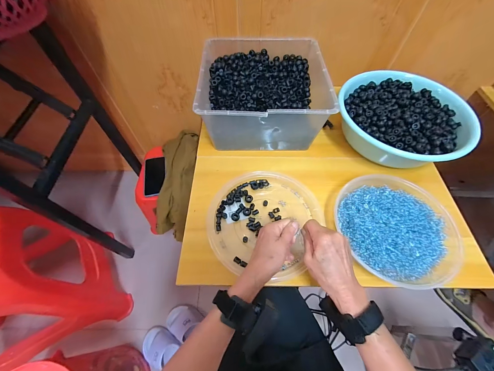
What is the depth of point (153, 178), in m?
0.794
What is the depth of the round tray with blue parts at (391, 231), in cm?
44.0
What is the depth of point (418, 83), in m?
0.504
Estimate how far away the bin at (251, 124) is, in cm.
55.6
